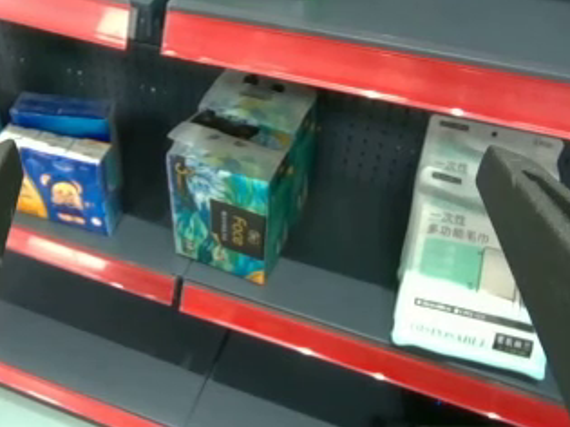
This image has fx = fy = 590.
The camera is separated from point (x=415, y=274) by 0.741 m.
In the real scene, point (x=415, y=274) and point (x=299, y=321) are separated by 0.149 m, point to point.
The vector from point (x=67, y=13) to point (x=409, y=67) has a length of 0.301 m.
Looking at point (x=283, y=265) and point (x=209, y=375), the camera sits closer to point (x=283, y=265).
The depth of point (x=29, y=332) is 1.052 m.
